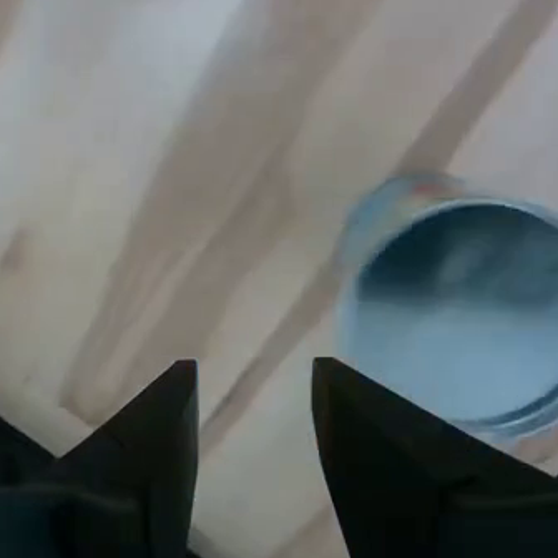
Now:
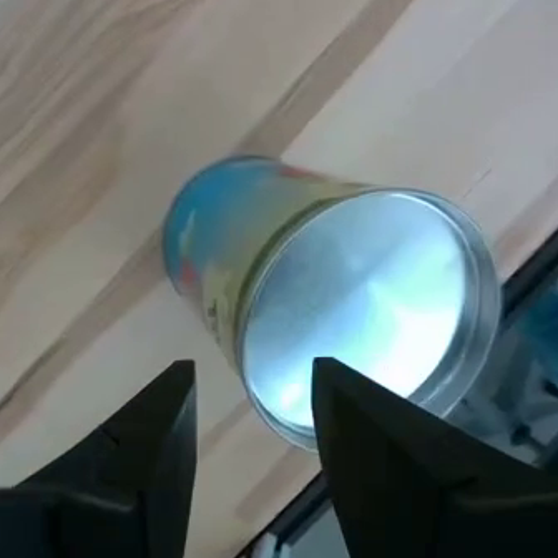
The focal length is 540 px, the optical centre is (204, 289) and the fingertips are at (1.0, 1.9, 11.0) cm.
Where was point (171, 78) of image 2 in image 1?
[321, 134]
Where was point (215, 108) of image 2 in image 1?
[363, 150]
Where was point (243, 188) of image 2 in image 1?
[381, 208]
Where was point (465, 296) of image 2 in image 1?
out of view
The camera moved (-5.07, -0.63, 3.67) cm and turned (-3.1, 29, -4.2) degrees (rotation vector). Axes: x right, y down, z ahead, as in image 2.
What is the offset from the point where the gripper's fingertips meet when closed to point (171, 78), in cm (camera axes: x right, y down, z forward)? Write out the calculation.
In image 1: (321, 134)
Lens distortion: small
With the camera's turn undone = (321, 134) rotated by (3.1, -29, 4.2) degrees = (54, 98)
Shift in x = 54 - 171 = -117 px
Pixels from centre = 54 - 204 = -150 px
Depth = (focal length * move right - pixels from centre * move ahead) / shift = (540 * (-5.07) - (-150) * 3.67) / (-117) = (-2737.8 - (-550.5)) / (-117) = -2187.3 / (-117) = 18.7 cm
Right of the camera = (x - centre x) * depth / focal length = (171 - 204) * 18.7 / 540 = -1.1 cm
Down from the camera = (y - centre y) * depth / focal length = (78 - 289) * 18.7 / 540 = -7.3 cm
From the fingertips = (right, down, depth) - fingertips = (-1.1, -7.3, 18.7) - (1.0, 1.9, 11.0) = (-2.1, -9.2, 7.7) cm
Would closing now pinch that exact spot? no
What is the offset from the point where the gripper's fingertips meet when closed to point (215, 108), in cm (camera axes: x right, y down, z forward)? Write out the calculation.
In image 1: (363, 150)
Lens distortion: small
With the camera's turn undone = (363, 150) rotated by (3.1, -29, 4.2) degrees = (95, 123)
Shift in x = 95 - 215 = -120 px
Pixels from centre = 95 - 204 = -109 px
Depth = (focal length * move right - pixels from centre * move ahead) / shift = (540 * (-5.07) - (-109) * 3.67) / (-120) = (-2737.8 - (-400.03)) / (-120) = -2337.77 / (-120) = 19.5 cm
Right of the camera = (x - centre x) * depth / focal length = (215 - 204) * 19.5 / 540 = 0.4 cm
Down from the camera = (y - centre y) * depth / focal length = (108 - 289) * 19.5 / 540 = -6.5 cm
From the fingertips = (right, down, depth) - fingertips = (0.4, -6.5, 19.5) - (1.0, 1.9, 11.0) = (-0.6, -8.4, 8.5) cm
Would closing now pinch that exact spot? no
